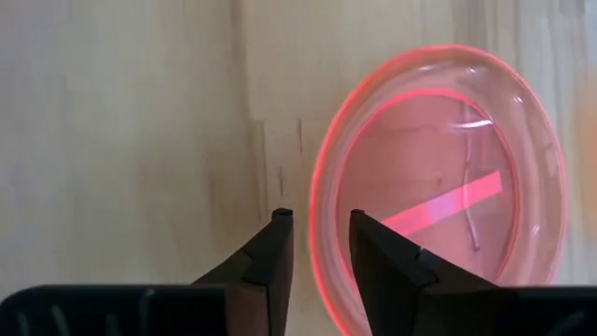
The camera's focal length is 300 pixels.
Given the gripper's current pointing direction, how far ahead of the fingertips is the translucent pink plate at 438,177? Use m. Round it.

0.05

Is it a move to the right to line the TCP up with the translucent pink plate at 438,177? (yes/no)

yes

